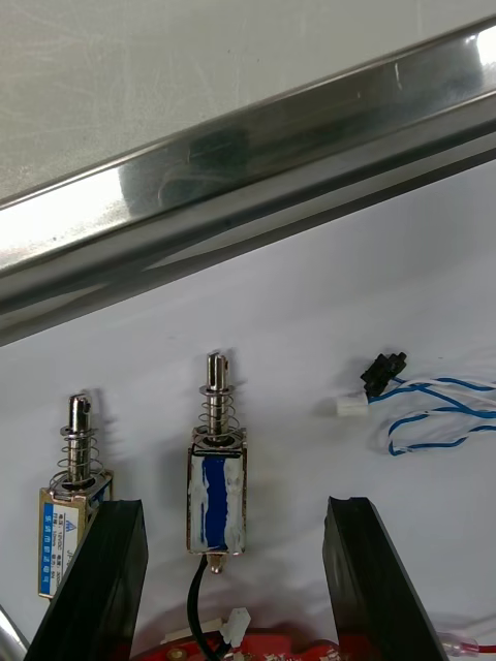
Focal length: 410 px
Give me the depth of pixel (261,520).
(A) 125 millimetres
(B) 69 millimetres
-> A
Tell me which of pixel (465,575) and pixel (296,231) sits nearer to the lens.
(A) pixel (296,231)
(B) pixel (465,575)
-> A
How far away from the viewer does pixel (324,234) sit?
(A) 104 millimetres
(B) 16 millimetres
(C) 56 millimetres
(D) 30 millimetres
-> A
